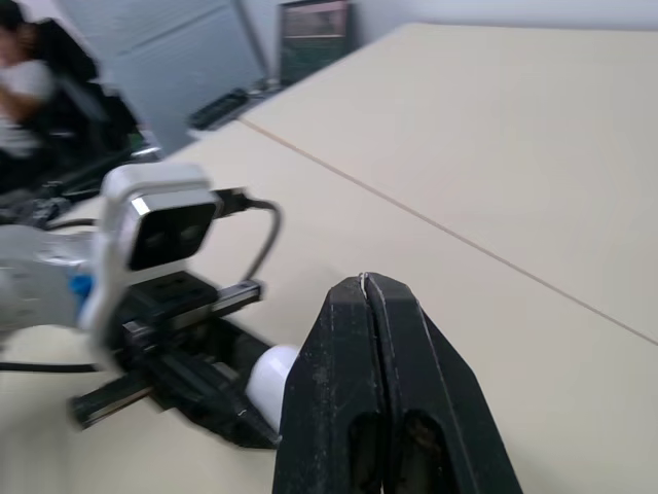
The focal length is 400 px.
the point at column 20, row 231 distance from lens:
9.8 inches
foreground pick, the point at column 414, row 310 vs the point at column 194, row 248:
The point at column 414, row 310
depth to the point at column 388, row 303:
3.0 inches
the point at column 38, row 324 or the point at column 384, row 296 farther away:
The point at column 38, row 324
